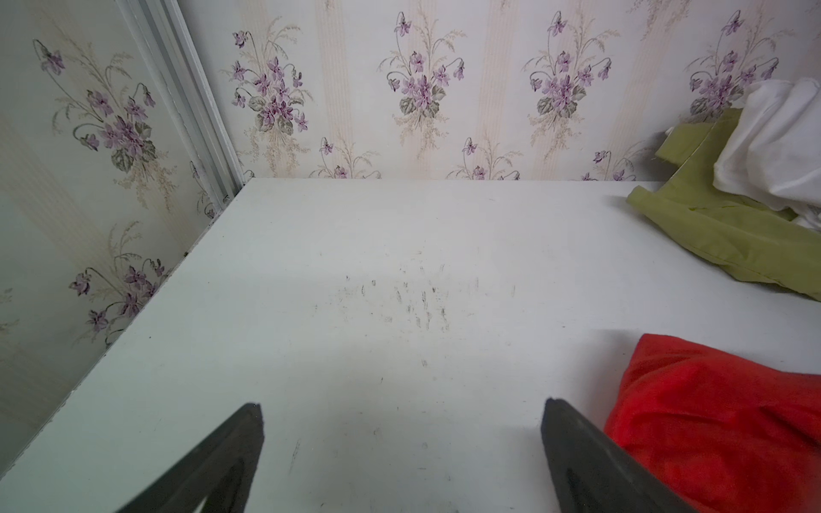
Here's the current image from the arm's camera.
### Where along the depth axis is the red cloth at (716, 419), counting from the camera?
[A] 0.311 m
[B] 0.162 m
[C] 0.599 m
B

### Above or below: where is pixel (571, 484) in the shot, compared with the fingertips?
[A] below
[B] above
A

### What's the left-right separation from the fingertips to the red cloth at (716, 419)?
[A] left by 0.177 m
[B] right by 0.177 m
B

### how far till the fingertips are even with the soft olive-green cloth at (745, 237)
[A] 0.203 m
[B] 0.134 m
A

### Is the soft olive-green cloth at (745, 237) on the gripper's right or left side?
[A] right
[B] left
A

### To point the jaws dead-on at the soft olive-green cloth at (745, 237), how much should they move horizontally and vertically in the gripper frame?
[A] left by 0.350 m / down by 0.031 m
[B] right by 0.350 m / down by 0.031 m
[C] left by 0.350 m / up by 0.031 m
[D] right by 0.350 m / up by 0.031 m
B

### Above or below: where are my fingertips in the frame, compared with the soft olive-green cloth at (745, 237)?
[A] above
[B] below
B

